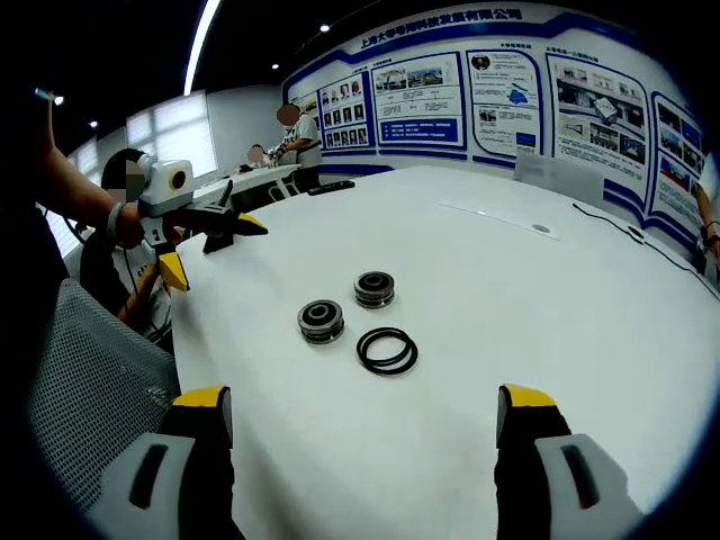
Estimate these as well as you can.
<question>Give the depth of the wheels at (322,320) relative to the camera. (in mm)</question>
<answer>It's about 202 mm away.</answer>
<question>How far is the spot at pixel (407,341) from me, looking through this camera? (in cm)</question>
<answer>Somewhere near 19 cm.</answer>
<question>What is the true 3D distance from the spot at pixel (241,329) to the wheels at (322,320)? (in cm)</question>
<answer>About 10 cm apart.</answer>
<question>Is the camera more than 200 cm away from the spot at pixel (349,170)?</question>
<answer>yep</answer>
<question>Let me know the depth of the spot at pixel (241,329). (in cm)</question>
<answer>22 cm, roughly.</answer>
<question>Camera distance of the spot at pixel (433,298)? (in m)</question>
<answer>Depth: 0.24 m.</answer>
